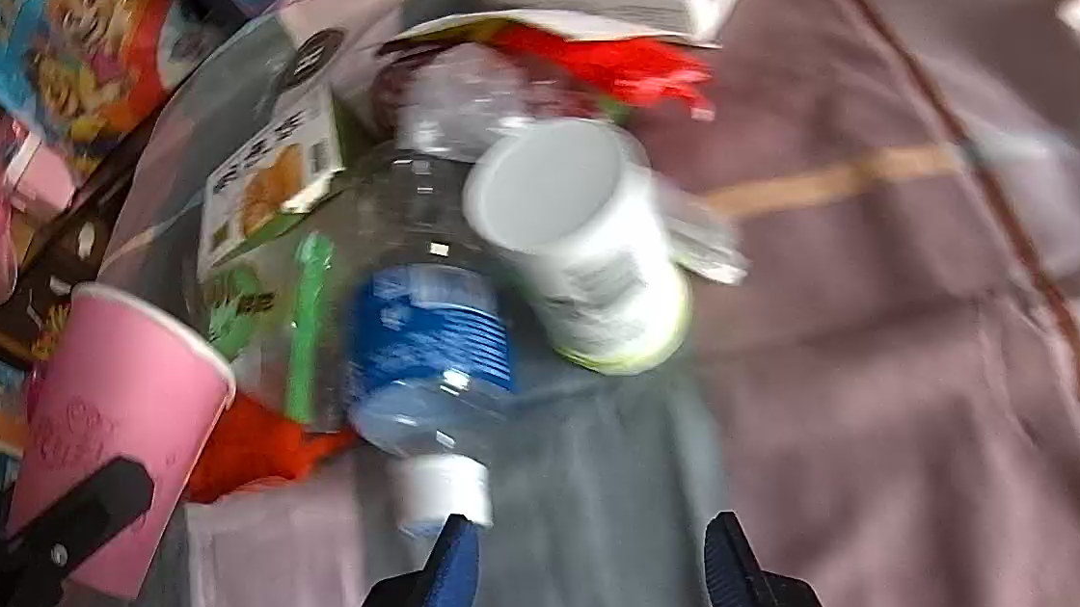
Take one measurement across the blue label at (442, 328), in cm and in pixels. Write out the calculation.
Actual size ≈ 5.3 cm
Opposite edges: (353, 334), (502, 325)
Apparent size = √((502 - 353)² + (334 - 325)²) = 149 px
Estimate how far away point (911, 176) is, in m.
0.214
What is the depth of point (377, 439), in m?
0.201
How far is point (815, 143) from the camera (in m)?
0.236
